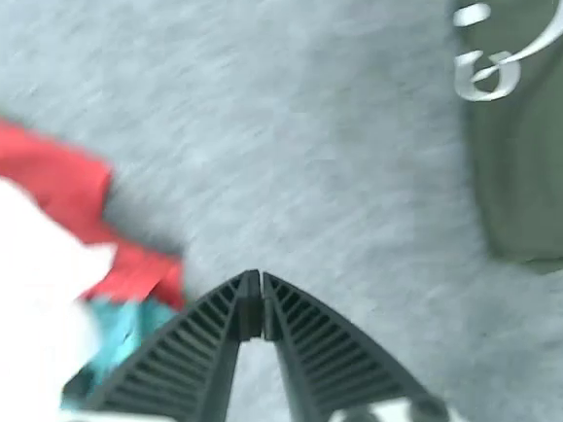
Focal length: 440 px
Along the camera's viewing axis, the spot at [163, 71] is 278 millimetres out.
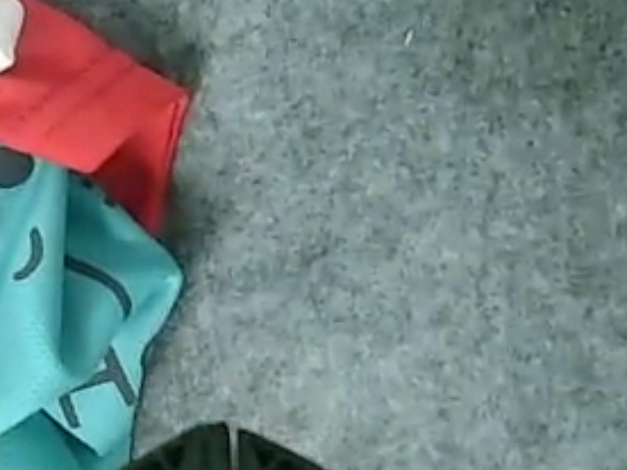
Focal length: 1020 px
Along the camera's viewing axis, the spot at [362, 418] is 236 millimetres out.
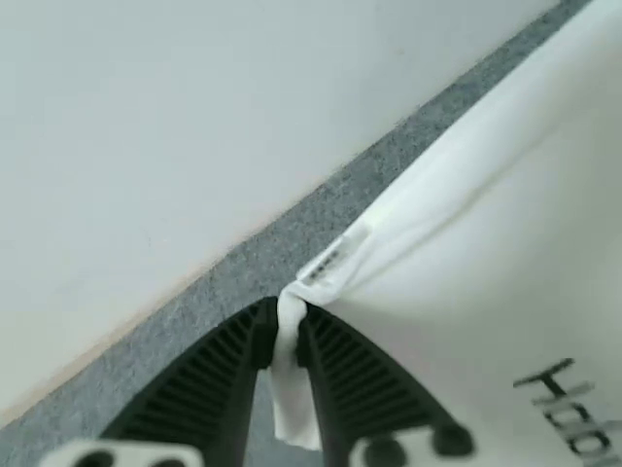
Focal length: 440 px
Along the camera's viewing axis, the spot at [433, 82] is 304 millimetres out.
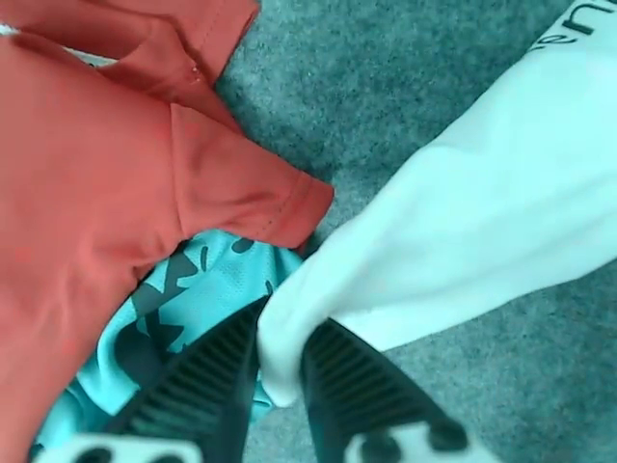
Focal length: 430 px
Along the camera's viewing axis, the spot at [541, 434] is 225 millimetres out.
